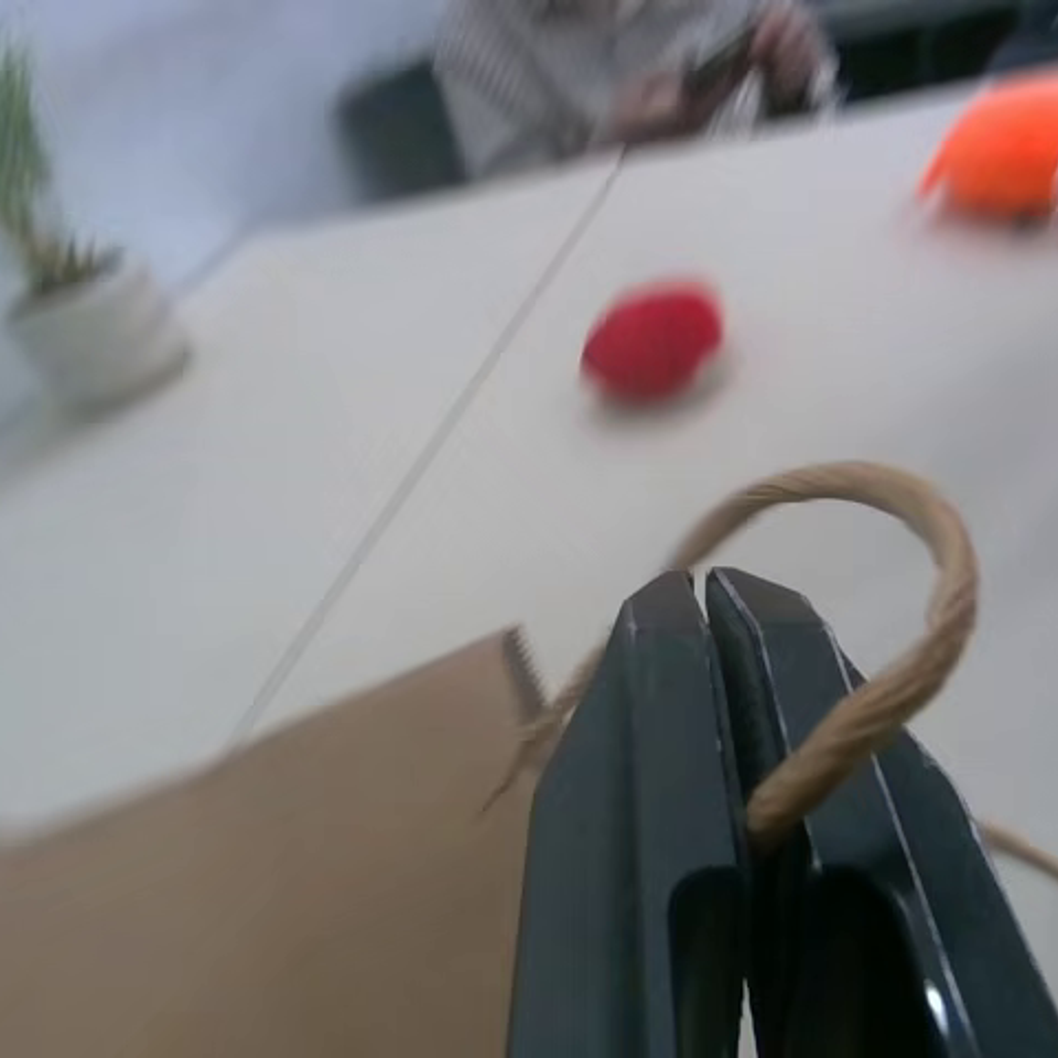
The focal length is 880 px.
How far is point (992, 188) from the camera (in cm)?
45.1
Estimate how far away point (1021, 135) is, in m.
0.44
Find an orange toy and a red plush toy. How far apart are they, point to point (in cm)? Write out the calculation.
Orange toy: at (1034, 142), depth ≈ 43.4 cm
Red plush toy: at (662, 331), depth ≈ 40.7 cm
Gap across the image ≈ 21.6 cm
Depth gap = 43.4 - 40.7 = 2.7 cm
Straight-line distance = √(gap across the image² + depth gap²) = √(21.6² + 2.7²) = 21.8 cm
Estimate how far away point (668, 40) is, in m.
0.93
